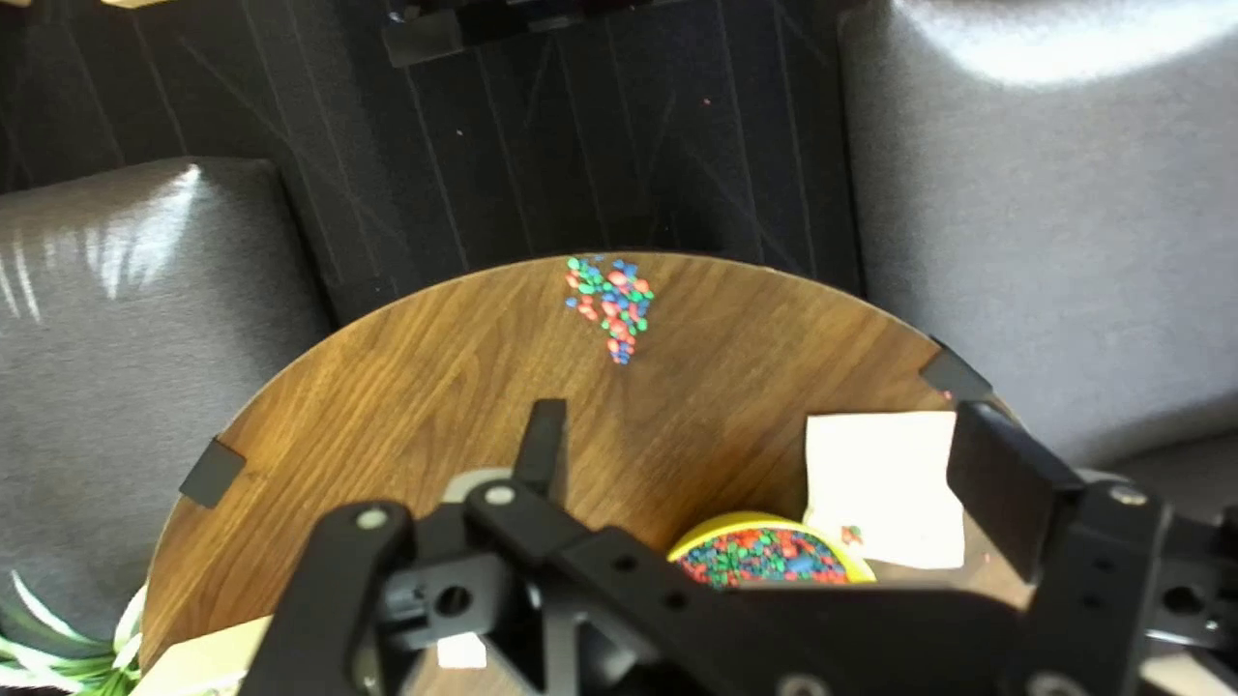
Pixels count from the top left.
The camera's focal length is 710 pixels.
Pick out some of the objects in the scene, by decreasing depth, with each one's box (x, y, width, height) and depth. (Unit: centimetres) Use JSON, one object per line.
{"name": "gray armchair", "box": [0, 159, 330, 477], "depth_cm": 113.2}
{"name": "gray armchair", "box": [840, 0, 398, 516], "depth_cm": 95.8}
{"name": "white napkin", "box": [804, 412, 161, 157], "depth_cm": 51.2}
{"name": "yellow bowl", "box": [667, 511, 209, 72], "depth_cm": 48.1}

